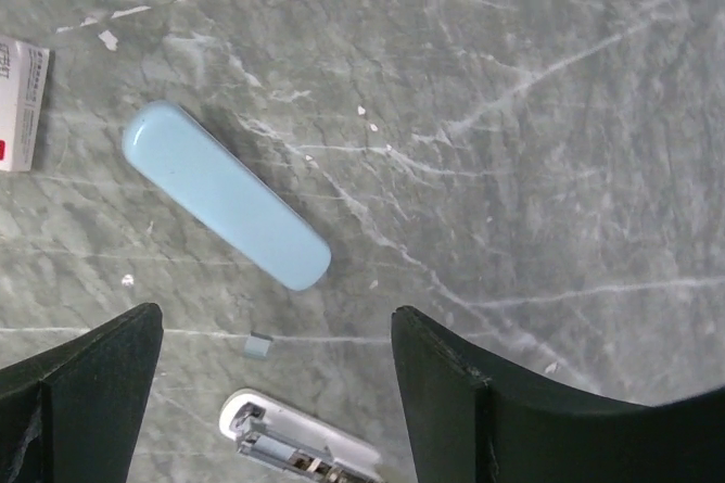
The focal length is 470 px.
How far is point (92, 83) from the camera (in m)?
0.211
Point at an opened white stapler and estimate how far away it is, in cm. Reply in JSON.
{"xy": [303, 445], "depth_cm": 25.7}
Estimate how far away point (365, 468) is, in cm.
26.9
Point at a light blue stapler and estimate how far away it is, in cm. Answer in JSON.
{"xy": [226, 195], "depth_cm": 19.0}
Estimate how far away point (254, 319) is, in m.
0.256
